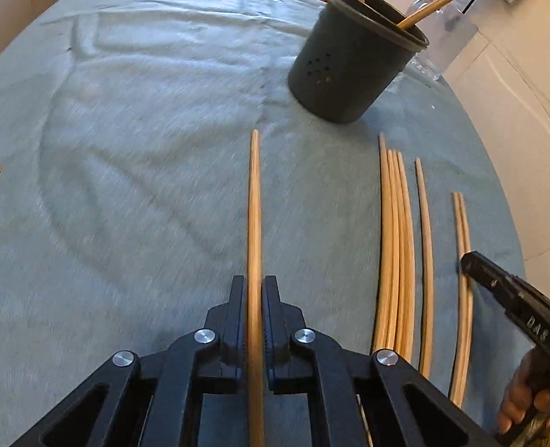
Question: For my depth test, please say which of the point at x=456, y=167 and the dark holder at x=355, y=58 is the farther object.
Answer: The point at x=456, y=167

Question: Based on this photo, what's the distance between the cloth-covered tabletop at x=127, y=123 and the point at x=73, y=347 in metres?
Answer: 0.135 meters

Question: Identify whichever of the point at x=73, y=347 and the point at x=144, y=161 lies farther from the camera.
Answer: The point at x=144, y=161

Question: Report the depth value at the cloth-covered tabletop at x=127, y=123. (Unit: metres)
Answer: 0.140 meters

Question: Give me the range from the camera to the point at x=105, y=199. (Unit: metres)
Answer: 0.119 meters

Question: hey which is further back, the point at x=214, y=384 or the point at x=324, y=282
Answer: The point at x=324, y=282

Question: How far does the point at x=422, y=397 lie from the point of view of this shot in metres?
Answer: 0.051 meters

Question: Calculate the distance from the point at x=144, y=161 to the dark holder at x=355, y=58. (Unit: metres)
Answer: 0.149 meters

